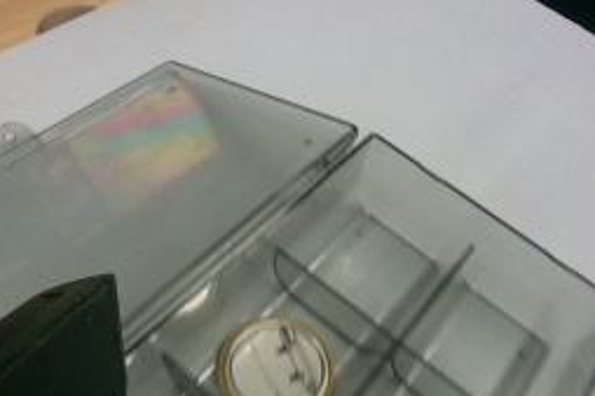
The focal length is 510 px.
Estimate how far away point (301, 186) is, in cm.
19.5
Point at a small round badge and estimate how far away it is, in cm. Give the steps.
Pixel: (275, 362)
Opposite edges: (219, 372), (331, 372)
Size in pixels = 331 - 219 = 112 px
Physical size ≈ 4.3 cm
Distance = focal length * physical size / size in pixels = 510 * 4.3 / 112 = 19.6 cm
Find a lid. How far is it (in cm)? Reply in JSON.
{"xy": [130, 195], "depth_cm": 23.1}
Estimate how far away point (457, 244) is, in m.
0.22
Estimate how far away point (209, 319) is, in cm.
19.0
